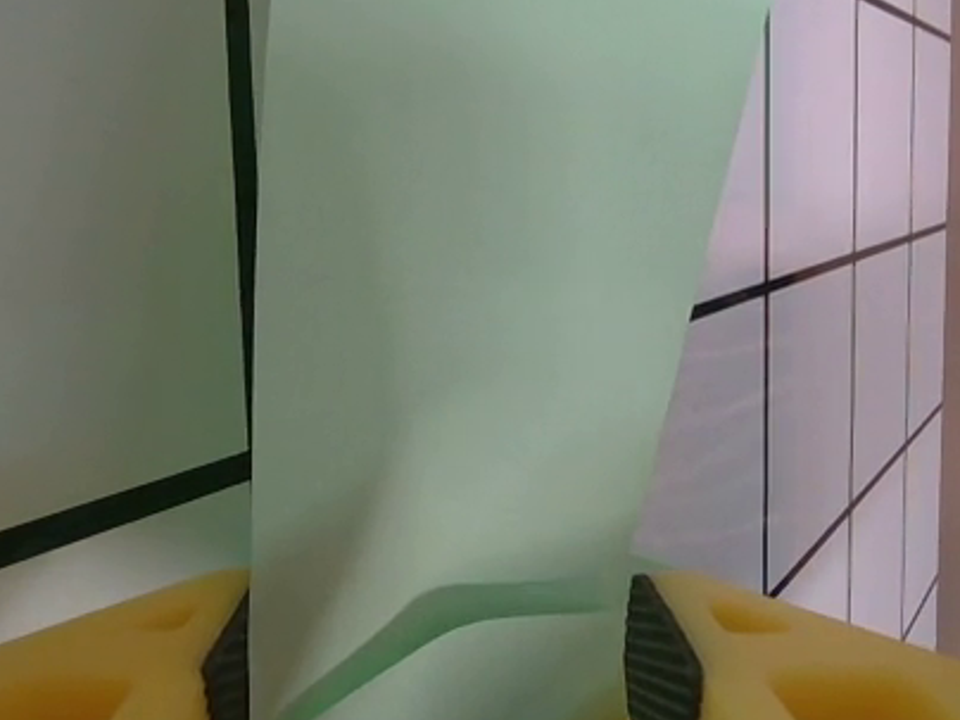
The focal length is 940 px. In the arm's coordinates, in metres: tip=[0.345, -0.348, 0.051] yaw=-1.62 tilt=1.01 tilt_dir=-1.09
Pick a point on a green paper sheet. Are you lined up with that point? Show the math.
Green paper sheet: at (507, 74)
Spot straight below the gripper: (190, 539)
Error right in the image ≈ 0.061 m
Error up in the image ≈ 0.066 m
Image right, in the arm's axes = (cos(yaw), sin(yaw)) = (cos(-1.62), sin(-1.62)) = (-0.049, -0.999)
Image up, in the arm's axes = (-sin(yaw), cos(yaw)) = (0.999, -0.049)
Move = error right × image right + error up × image up = 0.061 × (-0.049, -0.999) + 0.066 × (0.999, -0.049) = (0.063, -0.064) m
New position = tip + move = (0.345, -0.348) + (0.063, -0.064) = (0.408, -0.412) m
Distance to move = √(0.063² + (-0.064)²) = 0.090 m
Lined up (within 0.02 m)? 0.090 ≥ 0.02, so no
